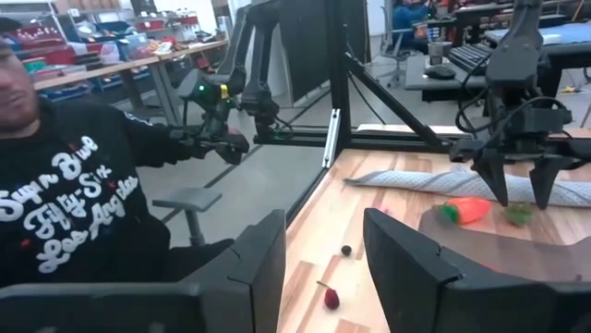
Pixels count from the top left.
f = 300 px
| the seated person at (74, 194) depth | 54 centimetres |
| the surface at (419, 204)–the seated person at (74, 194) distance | 62 centimetres |
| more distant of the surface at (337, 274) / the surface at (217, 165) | the surface at (217, 165) |
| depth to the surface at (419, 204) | 53 centimetres |
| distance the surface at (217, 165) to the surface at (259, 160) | 43 centimetres |
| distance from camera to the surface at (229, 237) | 191 centimetres |
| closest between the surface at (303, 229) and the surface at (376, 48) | the surface at (303, 229) |
